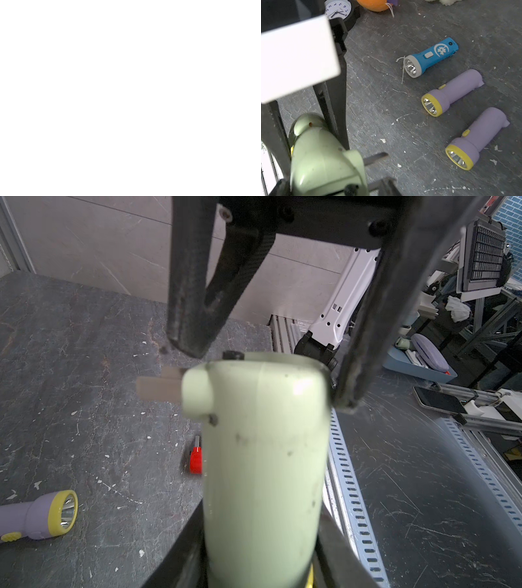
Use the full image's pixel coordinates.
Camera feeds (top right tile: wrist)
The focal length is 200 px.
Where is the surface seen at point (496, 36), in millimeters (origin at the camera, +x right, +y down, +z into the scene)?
(229, -135, 521)

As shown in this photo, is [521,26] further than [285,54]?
Yes

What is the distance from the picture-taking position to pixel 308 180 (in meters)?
0.091

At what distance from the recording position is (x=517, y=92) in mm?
482

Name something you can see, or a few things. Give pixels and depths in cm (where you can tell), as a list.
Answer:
- plug prongs [376,157]
- pale green flashlight [327,173]: 9.5 cm
- table [520,52]: 51.2 cm

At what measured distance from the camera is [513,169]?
0.435 metres

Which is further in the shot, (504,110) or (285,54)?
(504,110)

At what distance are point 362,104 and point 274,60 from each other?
391 mm

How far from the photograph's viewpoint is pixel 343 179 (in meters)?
0.098

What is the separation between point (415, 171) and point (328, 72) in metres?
0.379

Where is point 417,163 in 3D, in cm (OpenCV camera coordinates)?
(4.2, 11.6, 42.0)

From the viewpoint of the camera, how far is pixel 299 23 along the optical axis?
0.057m

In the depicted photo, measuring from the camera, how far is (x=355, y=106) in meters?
0.443

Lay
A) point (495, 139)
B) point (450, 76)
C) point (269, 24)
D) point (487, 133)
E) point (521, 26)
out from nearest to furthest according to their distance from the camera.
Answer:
point (269, 24) → point (487, 133) → point (495, 139) → point (450, 76) → point (521, 26)

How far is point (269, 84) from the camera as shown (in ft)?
0.193

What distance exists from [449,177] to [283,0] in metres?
0.422

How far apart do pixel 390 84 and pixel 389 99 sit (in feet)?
0.108

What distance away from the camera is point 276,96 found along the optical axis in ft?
0.203
